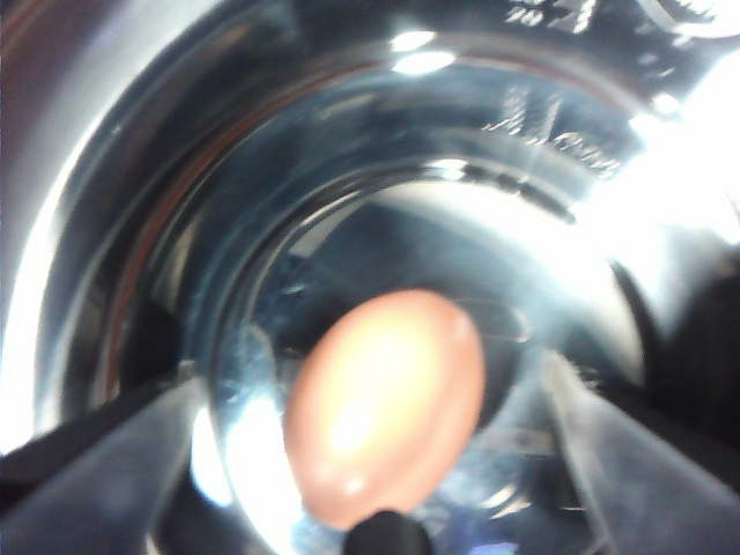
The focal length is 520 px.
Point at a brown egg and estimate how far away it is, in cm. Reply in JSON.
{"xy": [386, 396], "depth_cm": 10.8}
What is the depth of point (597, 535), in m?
0.154
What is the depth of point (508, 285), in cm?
16.5
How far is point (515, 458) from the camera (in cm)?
15.9
